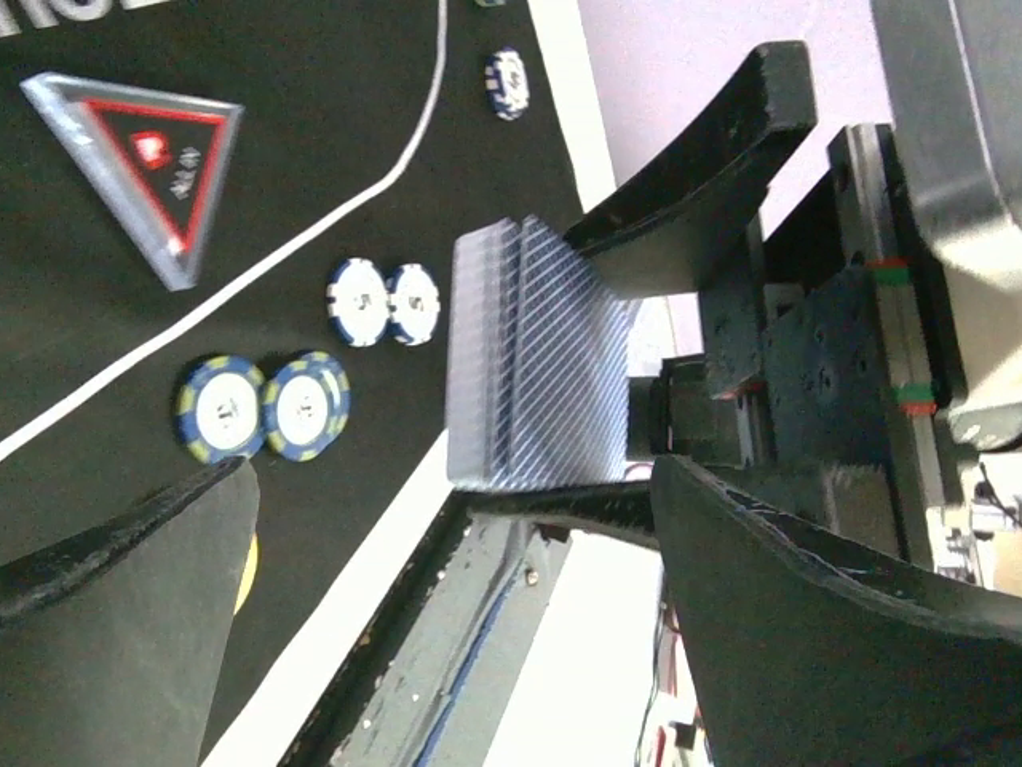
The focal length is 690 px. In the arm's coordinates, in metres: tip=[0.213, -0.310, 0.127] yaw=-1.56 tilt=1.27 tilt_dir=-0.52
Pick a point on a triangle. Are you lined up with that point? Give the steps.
Triangle: at (146, 139)
Going straight down, the gripper lands at: (113, 460)
Error right in the image ≈ -0.002 m
Error up in the image ≈ 0.100 m
Image right, in the arm's axes = (cos(yaw), sin(yaw)) = (cos(-1.56), sin(-1.56)) = (0.011, -1.000)
Image up, in the arm's axes = (-sin(yaw), cos(yaw)) = (1.000, 0.011)
Move = error right * image right + error up * image up = -0.002 * (0.011, -1.000) + 0.100 * (1.000, 0.011) = (0.100, 0.003) m
New position = tip + move = (0.213, -0.310) + (0.100, 0.003) = (0.313, -0.307) m
Length of the move = sqrt(0.100^2 + 0.003^2) = 0.100 m
Lined up (within 0.02 m)? 0.100 >= 0.02, so no
